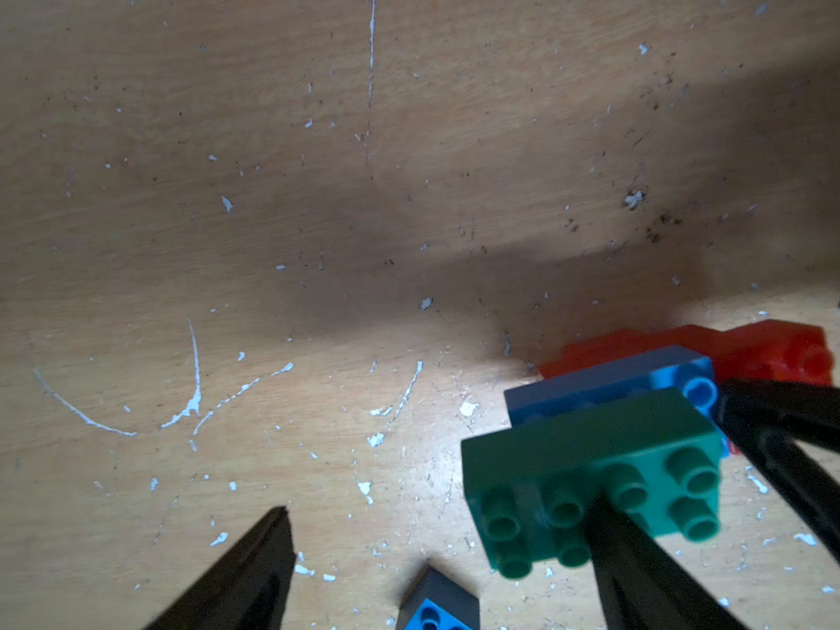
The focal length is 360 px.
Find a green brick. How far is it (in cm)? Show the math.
Position in the image: (636, 448)
Edges: (469, 508), (720, 457)
Apparent size = sqrt((720 - 469)^2 + (508 - 457)^2) = 256 px
Actual size: about 5.7 cm
Distance from the camera = focal length * actual size / apparent size = 360 * 5.7 / 256 = 8.0 cm
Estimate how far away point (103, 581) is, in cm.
20.5
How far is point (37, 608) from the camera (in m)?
0.21
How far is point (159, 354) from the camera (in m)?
0.18
